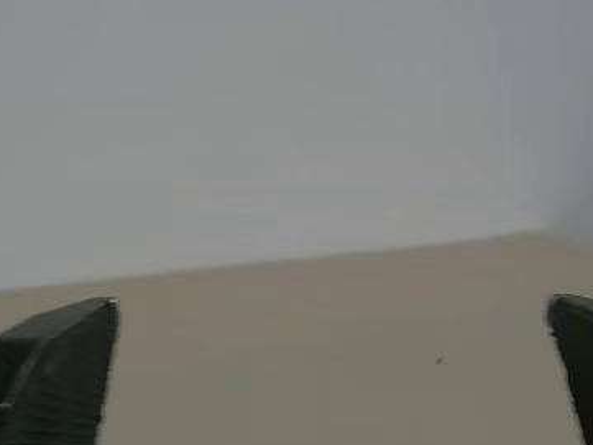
how far past point (51, 404) is point (562, 243), depth-wise
Roughly is fine.
=> 79 cm farther.
Give me the range from the camera to point (582, 189). Roughly is fine.
=> Close to 88 cm.
How much distance separates the camera from point (577, 299)? Roughly is fine.
=> Roughly 10 cm from the viewpoint.
Point (575, 179) is it farther from camera than point (104, 339)?
=> Yep.
